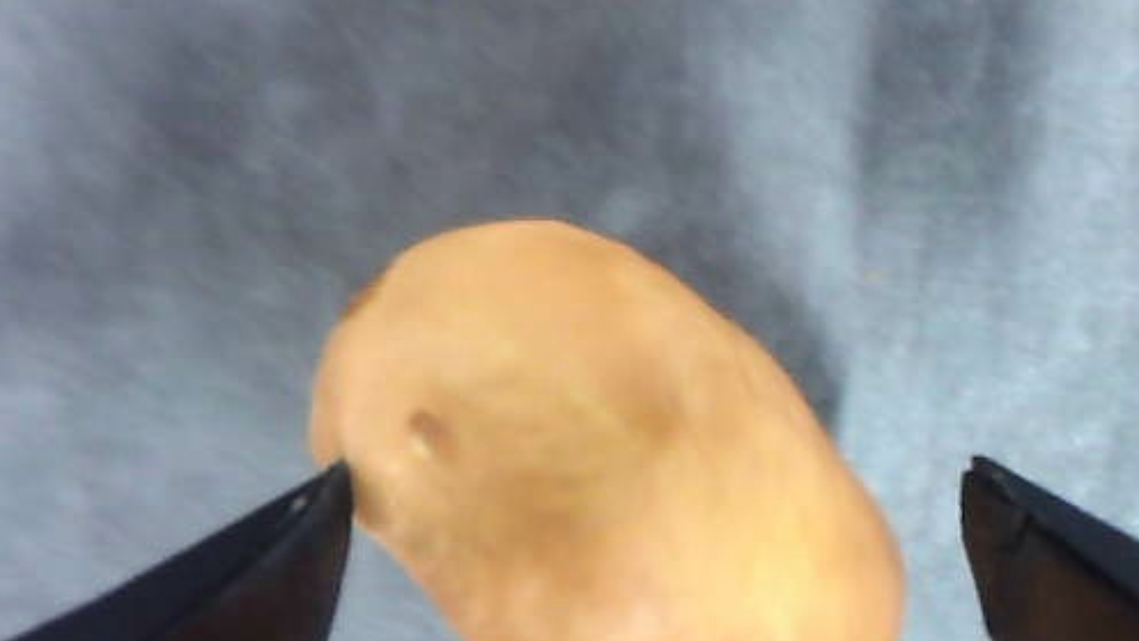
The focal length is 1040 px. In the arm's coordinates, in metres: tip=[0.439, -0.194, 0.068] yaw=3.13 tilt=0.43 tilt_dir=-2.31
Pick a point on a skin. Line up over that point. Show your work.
Skin: at (609, 515)
Spot straight below the gripper: (659, 497)
Error right in the picture ~ -0.008 m
Error up in the picture ~ 0.000 m
Picture right, in the arm's axes = (cos(yaw), sin(yaw)) = (cos(3.13), sin(3.13)) = (-1.000, 0.012)
Picture up, in the arm's axes = (-sin(yaw), cos(yaw)) = (-0.012, -1.000)
Move = error right * picture right + error up * picture up = -0.008 * (-1.000, 0.012) + 0.000 * (-0.012, -1.000) = (0.008, 0.000) m
Target = tip + move = (0.439, -0.194) + (0.008, 0.000) = (0.447, -0.194) m
Distance to move = sqrt(0.008**2 + 0.000**2) = 0.008 m
Lined up before the move (within 0.02 m)? 0.008 < 0.02, so yes
